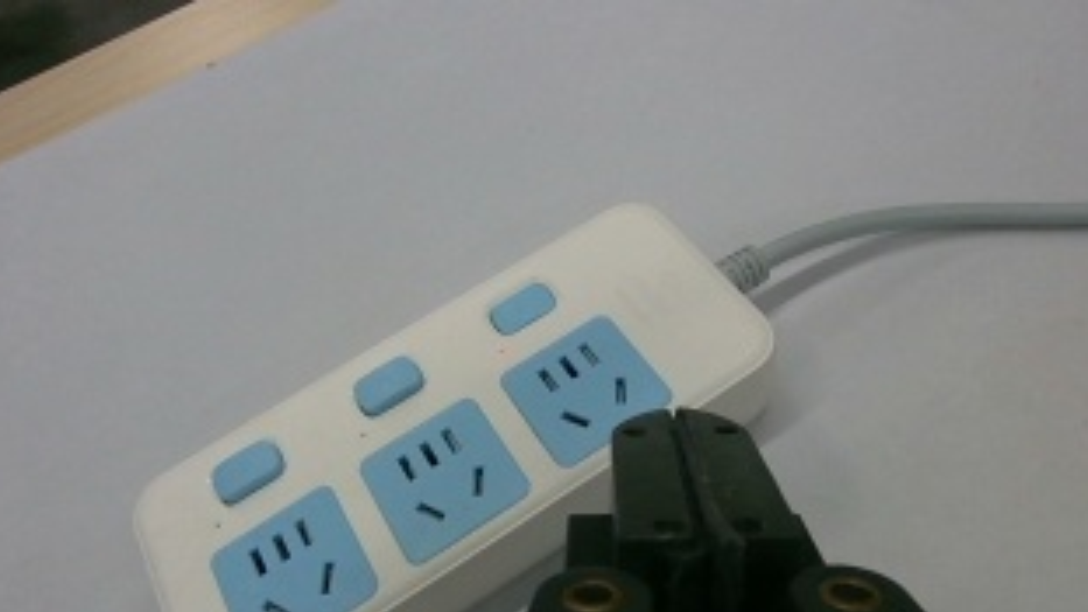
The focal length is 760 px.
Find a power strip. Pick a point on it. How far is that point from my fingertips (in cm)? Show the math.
Where the fingertips would meet: pixel (677, 470), depth: about 11.4 cm
Power strip: pixel (372, 505), depth: about 18.8 cm
Ahead = object depth - fingertip depth = 18.8 - 11.4 = 7.4 cm
Right of the fingertips: about -6.9 cm
Down from the fingertips: about 1.4 cm
Distance = sqrt(ahead^2 + right^2 + down^2) = sqrt(7.4^2 + (-6.9)^2 + 1.4^2) = 10.2 cm
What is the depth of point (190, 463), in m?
0.201
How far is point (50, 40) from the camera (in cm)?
160.8
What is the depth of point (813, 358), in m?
0.227
